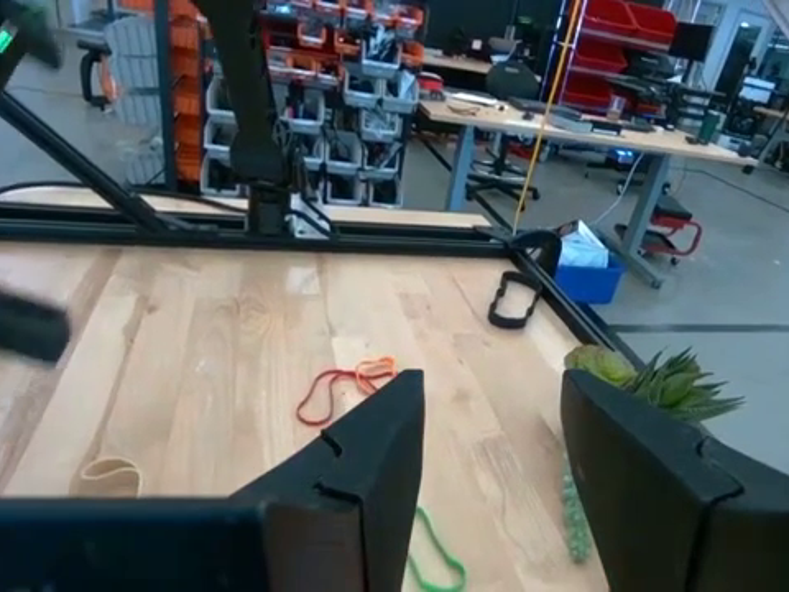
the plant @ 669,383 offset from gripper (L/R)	0.171 m right
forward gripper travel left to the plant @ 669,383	0.275 m
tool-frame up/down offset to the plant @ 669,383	0.156 m down
